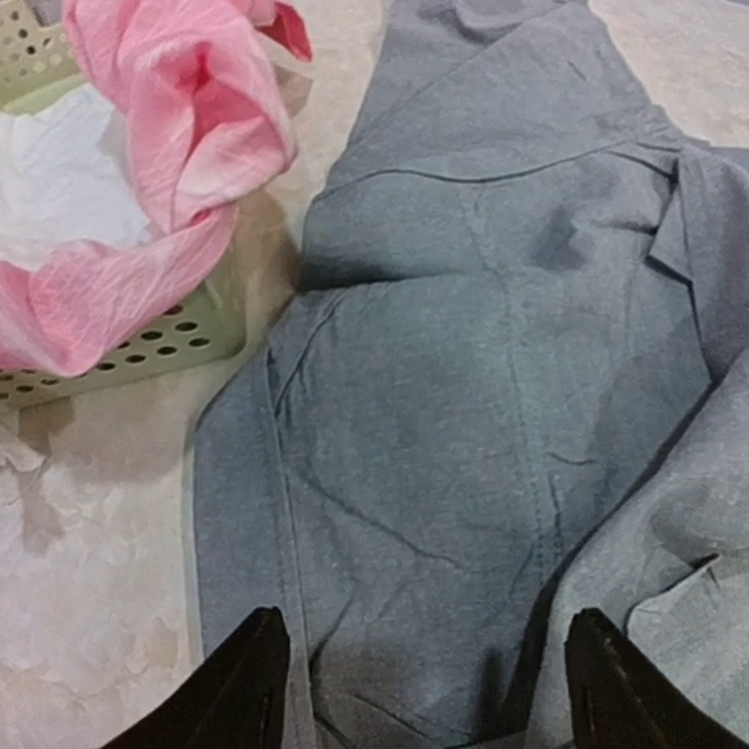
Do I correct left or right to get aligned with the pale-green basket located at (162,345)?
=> left
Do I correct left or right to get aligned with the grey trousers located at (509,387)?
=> right
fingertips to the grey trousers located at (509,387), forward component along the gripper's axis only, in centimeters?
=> 10.9
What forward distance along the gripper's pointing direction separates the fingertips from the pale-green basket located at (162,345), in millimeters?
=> 118
